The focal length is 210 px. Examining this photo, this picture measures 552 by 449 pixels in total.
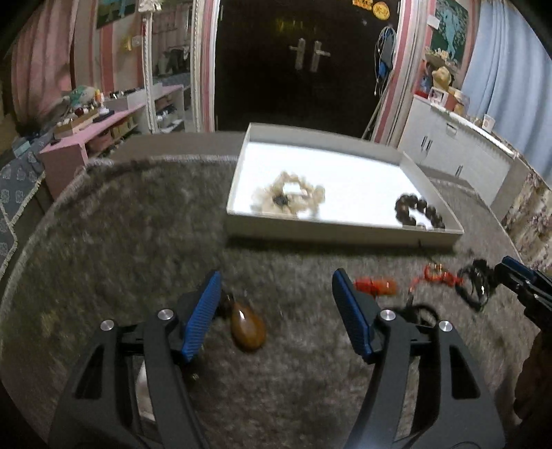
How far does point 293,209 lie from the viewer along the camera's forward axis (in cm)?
22.9

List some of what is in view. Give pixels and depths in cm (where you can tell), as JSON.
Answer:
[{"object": "brown teardrop pendant", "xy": [248, 328], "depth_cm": 14.4}, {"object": "pale bead bracelet", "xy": [293, 197]}, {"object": "white tray", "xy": [338, 230], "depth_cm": 21.2}, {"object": "dark bead bracelet", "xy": [419, 209]}]

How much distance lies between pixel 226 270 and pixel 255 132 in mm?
277

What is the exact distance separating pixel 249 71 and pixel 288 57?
0.338m

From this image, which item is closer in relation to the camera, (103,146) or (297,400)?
(297,400)

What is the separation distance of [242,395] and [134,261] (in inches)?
6.23

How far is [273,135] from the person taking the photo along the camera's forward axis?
1.235 feet

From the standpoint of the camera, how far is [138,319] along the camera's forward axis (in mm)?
138

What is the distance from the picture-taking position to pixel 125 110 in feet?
3.222

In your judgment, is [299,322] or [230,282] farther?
[230,282]

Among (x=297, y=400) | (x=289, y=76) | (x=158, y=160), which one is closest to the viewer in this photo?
(x=297, y=400)

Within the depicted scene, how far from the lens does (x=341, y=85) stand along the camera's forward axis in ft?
4.801

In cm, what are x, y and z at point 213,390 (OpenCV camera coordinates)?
(-4.5, 12.1, 11.1)

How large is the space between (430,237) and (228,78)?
177.7 cm

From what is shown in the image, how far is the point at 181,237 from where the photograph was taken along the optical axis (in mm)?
208

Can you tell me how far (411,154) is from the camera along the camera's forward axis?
1.333 metres

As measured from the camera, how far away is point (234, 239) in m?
0.217

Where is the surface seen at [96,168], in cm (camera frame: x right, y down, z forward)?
(-32.0, -9.2, 27.1)
